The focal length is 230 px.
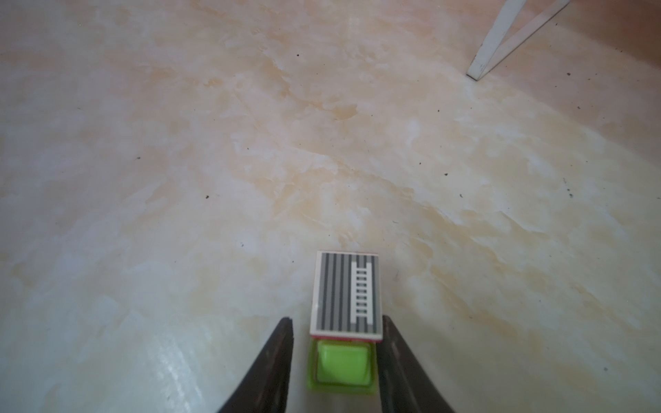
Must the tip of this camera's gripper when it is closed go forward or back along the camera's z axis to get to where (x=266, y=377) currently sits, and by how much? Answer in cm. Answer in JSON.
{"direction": "back", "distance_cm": 3.2}

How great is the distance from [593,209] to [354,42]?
0.22 meters

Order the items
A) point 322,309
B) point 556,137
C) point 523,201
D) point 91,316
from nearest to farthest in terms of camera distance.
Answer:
1. point 322,309
2. point 91,316
3. point 523,201
4. point 556,137

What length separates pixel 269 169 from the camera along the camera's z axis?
0.16 metres

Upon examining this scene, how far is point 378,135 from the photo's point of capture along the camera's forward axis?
172mm

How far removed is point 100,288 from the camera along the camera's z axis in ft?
0.39

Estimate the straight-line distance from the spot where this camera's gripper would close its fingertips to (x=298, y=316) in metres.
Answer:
0.03

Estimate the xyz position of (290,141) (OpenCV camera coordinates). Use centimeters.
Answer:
(-3.1, -3.7, 16.7)

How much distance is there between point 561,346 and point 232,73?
0.27m

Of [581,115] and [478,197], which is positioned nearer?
[478,197]

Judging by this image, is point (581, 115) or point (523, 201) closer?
point (523, 201)

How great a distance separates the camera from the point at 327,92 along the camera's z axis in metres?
0.19

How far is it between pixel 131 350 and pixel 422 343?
0.451ft

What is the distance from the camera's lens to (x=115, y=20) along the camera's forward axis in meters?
0.23

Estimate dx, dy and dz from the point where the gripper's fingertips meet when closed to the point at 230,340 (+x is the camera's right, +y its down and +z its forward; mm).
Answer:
(-48, 14, 16)

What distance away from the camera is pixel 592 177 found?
15.8 cm

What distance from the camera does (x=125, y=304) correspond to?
0.12 m

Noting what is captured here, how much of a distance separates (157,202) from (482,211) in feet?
0.66

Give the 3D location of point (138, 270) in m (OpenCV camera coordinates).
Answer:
(-0.105, 0.037, 0.124)

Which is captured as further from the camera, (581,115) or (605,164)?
(581,115)

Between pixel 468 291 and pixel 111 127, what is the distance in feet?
0.84

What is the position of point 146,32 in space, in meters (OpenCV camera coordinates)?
(-0.184, -0.150, 0.225)

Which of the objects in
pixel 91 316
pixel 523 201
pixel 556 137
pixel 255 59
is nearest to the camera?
pixel 91 316

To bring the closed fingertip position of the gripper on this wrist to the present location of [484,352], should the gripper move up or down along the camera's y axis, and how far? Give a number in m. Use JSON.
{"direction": "down", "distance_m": 0.020}

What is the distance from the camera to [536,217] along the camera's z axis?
0.471 feet

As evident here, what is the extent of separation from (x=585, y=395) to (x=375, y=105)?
191 millimetres

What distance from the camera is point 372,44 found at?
225 mm
